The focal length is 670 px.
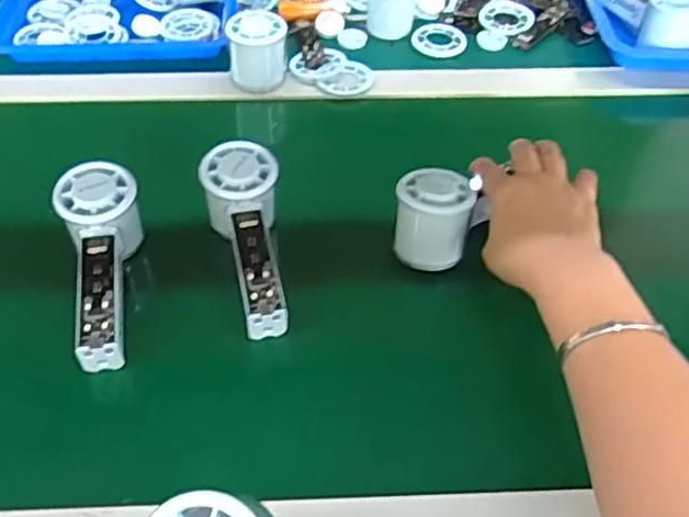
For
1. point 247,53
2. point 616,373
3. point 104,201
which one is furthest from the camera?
point 247,53

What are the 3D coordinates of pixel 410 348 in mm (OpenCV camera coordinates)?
(54, 73, 550)

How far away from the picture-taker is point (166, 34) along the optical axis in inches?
27.68

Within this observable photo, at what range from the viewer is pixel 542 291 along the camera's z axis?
0.420 meters

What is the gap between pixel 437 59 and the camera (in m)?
0.720

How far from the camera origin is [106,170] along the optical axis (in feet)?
1.624

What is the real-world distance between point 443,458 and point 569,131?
458 millimetres

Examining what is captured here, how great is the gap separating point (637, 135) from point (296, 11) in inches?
16.90

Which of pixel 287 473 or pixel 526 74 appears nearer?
pixel 287 473

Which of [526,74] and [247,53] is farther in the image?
[526,74]

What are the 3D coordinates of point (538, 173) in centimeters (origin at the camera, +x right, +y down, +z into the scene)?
(14.1, -6.2, 49.7)

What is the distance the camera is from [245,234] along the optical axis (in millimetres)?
488

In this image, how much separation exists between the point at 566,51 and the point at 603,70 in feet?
0.144

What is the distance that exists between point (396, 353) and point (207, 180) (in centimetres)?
20.7

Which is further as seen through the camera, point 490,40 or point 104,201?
point 490,40

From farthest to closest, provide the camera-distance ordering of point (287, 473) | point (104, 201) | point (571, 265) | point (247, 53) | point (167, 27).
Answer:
point (167, 27)
point (247, 53)
point (287, 473)
point (104, 201)
point (571, 265)

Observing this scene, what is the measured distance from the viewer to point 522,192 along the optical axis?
0.465 metres

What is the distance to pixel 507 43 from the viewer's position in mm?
725

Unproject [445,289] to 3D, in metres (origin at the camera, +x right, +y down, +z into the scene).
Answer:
(0.080, 0.024, 0.537)

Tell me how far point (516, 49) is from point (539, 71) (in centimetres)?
3.4

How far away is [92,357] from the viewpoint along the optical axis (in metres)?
0.435

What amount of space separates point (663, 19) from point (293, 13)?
0.381 meters

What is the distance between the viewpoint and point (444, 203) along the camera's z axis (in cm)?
48.4
